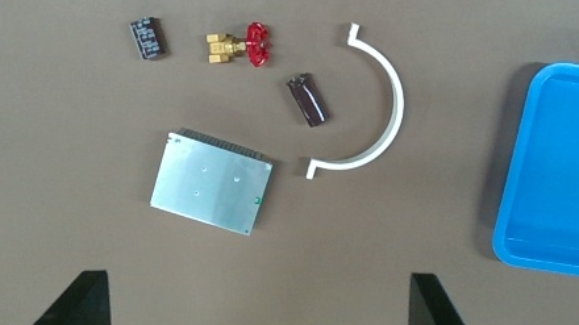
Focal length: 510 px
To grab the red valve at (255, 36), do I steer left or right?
left

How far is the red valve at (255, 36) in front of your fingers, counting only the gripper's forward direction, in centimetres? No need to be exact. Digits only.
43

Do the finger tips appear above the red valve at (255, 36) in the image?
no

